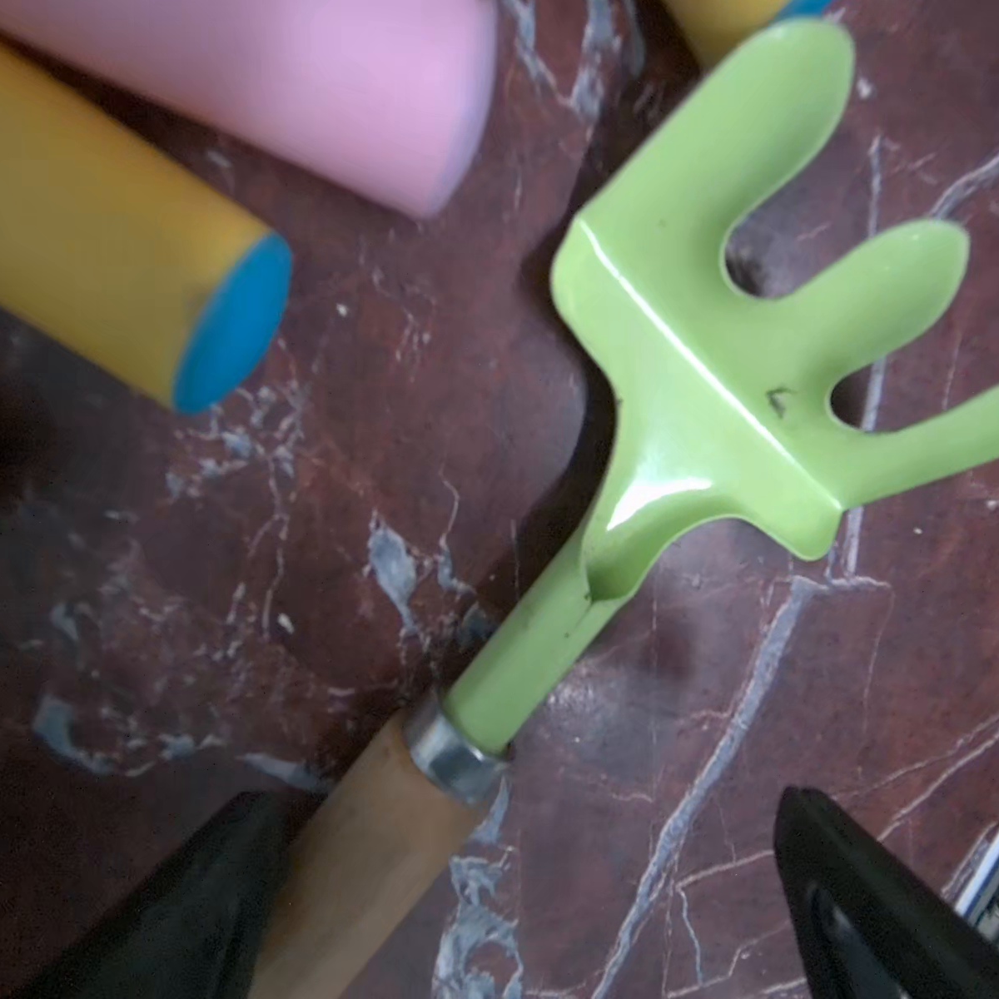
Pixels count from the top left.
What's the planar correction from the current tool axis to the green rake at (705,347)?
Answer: Right: 2.8 cm, then up: 6.8 cm.
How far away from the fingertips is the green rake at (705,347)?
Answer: 7.8 cm.
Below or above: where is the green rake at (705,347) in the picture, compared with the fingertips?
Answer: Above.
